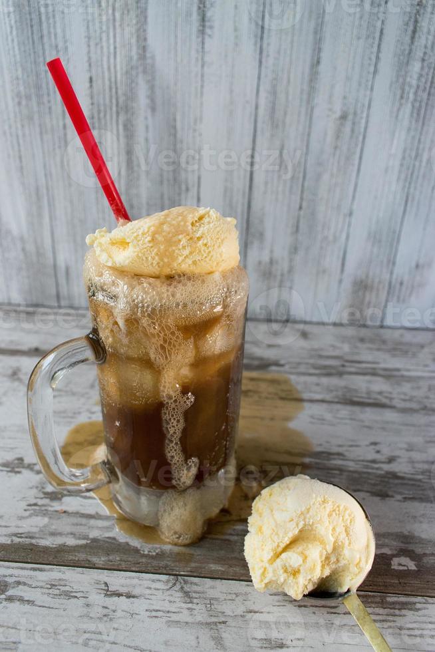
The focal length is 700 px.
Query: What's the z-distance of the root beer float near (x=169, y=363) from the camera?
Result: 37.6 cm
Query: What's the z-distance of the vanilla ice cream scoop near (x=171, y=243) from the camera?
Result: 36.1 cm
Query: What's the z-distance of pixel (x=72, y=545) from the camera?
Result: 40.4 cm
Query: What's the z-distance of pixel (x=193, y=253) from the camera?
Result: 36.4 cm
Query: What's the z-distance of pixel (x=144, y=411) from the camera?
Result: 39.0 cm
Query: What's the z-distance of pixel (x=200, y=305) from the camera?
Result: 36.5 cm
